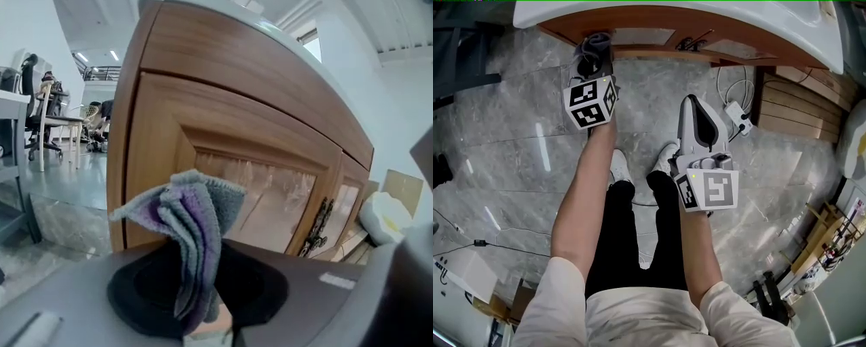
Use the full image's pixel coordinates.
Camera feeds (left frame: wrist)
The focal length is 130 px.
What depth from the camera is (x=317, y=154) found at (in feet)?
0.477

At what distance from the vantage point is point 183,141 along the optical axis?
9.1 centimetres

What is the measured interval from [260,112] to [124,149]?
0.362ft

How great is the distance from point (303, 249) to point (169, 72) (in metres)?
0.293

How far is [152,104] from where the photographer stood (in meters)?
0.076

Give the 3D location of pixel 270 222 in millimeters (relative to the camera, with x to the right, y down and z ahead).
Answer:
(69, 61, 155)

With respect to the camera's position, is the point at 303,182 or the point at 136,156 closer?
the point at 136,156

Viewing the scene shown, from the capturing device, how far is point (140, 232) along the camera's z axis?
99 mm

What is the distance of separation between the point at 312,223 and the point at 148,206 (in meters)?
0.232

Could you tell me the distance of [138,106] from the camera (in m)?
0.073

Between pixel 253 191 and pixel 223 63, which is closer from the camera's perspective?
pixel 223 63

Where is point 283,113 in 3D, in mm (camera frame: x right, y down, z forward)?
(64, -56, 114)

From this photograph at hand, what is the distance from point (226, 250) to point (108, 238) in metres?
0.668

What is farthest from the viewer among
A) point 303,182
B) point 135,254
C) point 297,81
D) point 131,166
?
point 303,182

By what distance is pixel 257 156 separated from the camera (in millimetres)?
119

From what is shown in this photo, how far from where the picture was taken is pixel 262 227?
152mm

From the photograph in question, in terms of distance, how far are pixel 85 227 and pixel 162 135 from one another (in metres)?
0.707

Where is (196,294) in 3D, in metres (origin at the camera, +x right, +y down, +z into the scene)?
(-0.012, 0.093, 0.078)

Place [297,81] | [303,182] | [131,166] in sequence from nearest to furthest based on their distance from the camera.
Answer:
[131,166]
[297,81]
[303,182]

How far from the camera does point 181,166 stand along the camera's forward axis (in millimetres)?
95

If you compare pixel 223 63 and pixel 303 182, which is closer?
pixel 223 63

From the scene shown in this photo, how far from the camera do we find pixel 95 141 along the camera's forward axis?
5.596 feet

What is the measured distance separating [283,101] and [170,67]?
4.01 inches
